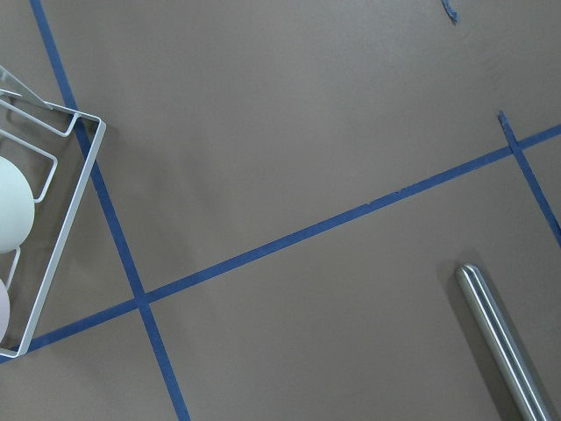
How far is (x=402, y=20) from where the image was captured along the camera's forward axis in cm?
43.3

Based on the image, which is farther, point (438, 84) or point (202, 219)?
point (438, 84)

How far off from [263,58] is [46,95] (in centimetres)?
21.7

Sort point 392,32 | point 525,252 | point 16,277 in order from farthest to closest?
point 392,32 > point 525,252 > point 16,277

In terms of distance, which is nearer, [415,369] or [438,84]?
[415,369]

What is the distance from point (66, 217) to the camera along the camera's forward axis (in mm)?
375

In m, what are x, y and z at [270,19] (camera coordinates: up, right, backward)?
(0.201, -0.011, -0.424)

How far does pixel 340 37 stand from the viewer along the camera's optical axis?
426 millimetres

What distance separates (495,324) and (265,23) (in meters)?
0.374

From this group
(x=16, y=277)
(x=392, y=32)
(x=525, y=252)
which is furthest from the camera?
(x=392, y=32)

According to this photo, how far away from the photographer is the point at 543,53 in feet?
1.434

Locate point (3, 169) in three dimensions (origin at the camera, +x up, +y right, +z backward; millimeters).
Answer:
(30, -195, -286)

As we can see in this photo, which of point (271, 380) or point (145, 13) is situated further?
point (145, 13)

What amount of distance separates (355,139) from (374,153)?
0.023 meters

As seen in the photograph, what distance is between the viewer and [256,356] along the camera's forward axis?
1.232ft

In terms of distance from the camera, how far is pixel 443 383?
1.252ft

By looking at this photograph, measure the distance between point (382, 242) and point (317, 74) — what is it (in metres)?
0.182

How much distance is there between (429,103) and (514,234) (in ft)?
0.518

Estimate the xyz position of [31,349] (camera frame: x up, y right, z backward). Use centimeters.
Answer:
(-12.3, -22.4, -36.5)

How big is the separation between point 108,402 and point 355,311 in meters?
0.238

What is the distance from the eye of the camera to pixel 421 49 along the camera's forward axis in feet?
1.409

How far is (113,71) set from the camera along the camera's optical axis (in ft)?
1.333

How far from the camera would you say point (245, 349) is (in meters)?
0.376
